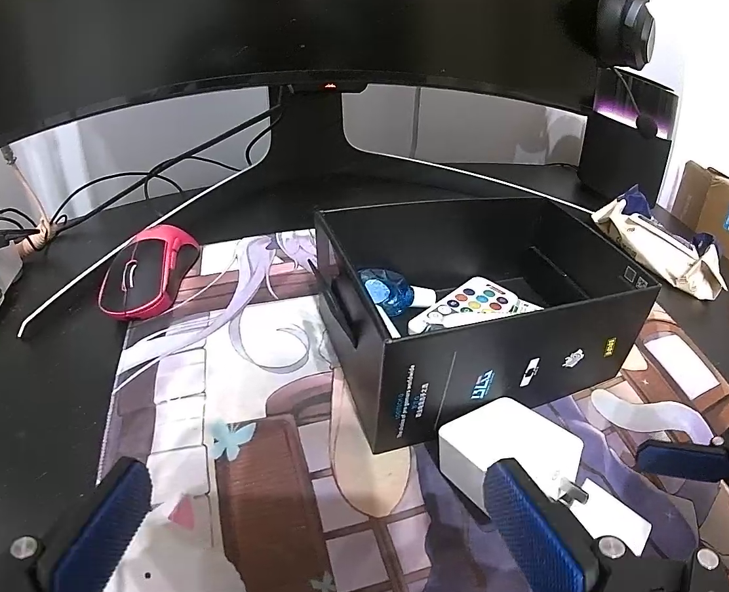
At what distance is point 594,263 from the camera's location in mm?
234

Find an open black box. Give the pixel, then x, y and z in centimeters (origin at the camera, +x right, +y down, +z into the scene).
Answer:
[517, 361], at (6.9, 2.8, 17.1)

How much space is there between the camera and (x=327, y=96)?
428mm

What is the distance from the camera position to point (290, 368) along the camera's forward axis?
22.5cm

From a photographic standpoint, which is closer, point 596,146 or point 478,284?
point 478,284

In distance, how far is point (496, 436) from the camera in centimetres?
15.7

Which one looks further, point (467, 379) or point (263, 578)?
point (467, 379)

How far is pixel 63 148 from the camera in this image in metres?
0.410

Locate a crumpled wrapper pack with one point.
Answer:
[661, 246]

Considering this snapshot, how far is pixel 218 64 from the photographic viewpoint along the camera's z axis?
0.262 meters

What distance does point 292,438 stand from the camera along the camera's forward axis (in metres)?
0.186

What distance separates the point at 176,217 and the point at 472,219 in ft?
0.929

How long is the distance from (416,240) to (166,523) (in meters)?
0.215

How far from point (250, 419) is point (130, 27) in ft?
0.983

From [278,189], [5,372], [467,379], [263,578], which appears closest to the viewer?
[263,578]

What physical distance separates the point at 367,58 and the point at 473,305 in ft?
0.707

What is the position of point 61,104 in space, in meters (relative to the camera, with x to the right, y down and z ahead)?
(-0.233, -0.166, 0.230)

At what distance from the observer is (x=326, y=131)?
0.455m

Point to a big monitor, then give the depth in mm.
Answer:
(281, 0), 246 mm

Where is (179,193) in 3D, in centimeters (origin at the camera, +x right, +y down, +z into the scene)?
(-23.1, -13.7, 46.8)
